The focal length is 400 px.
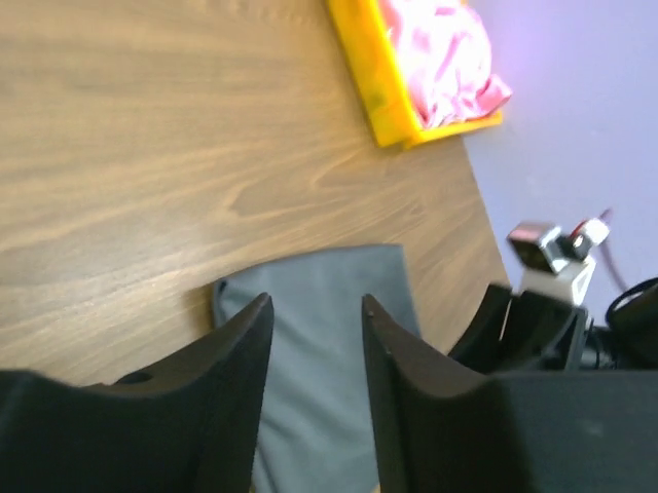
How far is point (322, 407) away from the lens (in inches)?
12.91

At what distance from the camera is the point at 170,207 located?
0.886 ft

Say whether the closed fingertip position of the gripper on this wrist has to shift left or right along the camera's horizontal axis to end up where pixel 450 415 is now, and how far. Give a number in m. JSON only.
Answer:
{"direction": "right", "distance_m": 0.020}

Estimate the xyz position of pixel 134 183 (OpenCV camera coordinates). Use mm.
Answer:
(-126, -43, 255)

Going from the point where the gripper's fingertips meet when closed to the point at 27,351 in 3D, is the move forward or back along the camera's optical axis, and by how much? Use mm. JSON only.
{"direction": "forward", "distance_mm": 48}

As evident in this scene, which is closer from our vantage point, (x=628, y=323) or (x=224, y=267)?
(x=224, y=267)

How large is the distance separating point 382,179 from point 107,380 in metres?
0.36

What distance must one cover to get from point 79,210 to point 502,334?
0.34 meters

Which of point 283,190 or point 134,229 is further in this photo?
point 283,190

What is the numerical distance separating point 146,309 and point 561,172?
700mm

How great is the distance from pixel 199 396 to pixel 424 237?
48.8cm

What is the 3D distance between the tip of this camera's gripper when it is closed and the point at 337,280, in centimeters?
22.4

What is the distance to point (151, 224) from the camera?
258mm

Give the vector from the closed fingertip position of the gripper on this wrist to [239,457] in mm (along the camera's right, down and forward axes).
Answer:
(-15, 29, -57)

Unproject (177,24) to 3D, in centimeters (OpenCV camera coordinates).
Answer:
(-11.8, -17.4, 30.5)

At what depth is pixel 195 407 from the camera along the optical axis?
0.212 feet

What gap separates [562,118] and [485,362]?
20.20 inches

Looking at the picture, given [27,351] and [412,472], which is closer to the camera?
[412,472]

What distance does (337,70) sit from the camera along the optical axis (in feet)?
1.51

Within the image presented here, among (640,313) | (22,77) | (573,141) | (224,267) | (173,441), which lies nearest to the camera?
(173,441)

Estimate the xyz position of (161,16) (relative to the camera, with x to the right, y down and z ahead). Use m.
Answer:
(-0.126, -0.175, 0.296)

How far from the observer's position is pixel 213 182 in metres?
0.30

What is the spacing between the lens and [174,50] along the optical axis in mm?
298

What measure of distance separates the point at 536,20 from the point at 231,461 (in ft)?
2.61

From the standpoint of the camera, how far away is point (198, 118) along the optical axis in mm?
302

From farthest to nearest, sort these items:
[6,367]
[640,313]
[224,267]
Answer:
[640,313] → [224,267] → [6,367]

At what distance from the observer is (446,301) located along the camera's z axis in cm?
54.3
